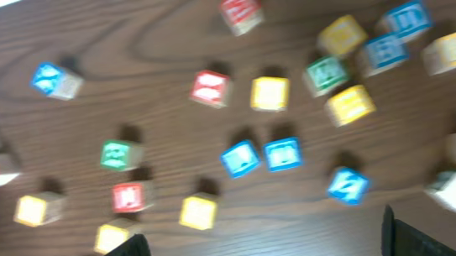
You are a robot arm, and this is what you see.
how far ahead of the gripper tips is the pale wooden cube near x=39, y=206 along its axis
183 mm.

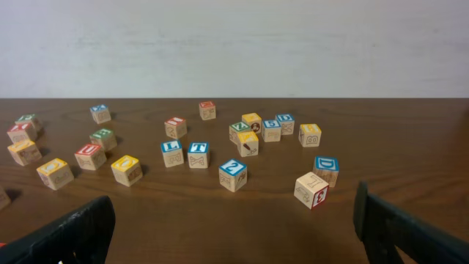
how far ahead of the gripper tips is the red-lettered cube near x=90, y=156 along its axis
246 mm.

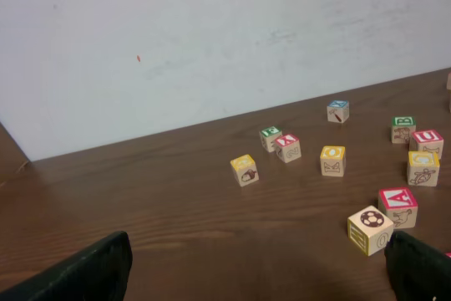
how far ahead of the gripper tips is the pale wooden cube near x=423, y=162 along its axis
205 mm.

